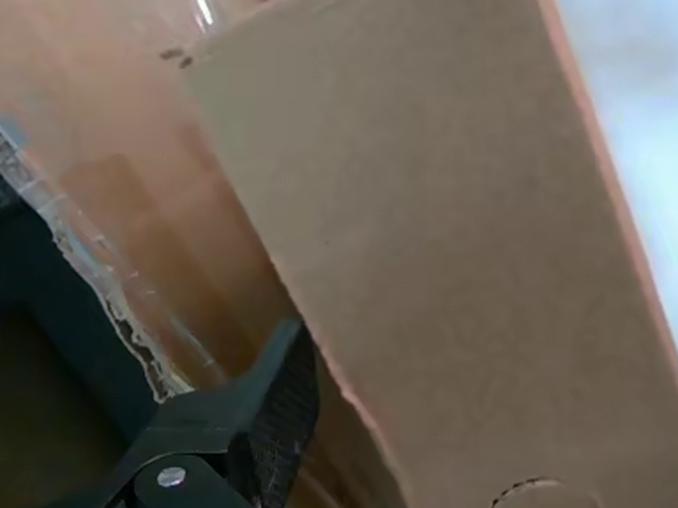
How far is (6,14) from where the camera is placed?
18.6 cm

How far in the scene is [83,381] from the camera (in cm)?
50.8

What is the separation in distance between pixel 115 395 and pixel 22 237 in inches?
4.73

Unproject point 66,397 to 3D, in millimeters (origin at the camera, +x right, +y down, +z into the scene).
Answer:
(-160, 88, 500)

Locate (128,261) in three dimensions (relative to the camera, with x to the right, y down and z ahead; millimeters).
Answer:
(-45, 2, 182)

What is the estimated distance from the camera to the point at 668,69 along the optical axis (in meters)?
0.320

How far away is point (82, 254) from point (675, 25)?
0.850 ft

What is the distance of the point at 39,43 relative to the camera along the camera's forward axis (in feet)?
0.628

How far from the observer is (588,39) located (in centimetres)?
32.2

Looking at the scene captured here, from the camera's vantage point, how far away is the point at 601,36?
0.321 meters

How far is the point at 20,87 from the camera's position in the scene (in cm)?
17.9

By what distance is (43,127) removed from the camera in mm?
179

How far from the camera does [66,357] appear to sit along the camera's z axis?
1.633 ft

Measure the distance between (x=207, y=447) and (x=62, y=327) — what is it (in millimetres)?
389

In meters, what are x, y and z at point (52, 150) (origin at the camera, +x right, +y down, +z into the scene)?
(-0.058, -0.021, 0.178)
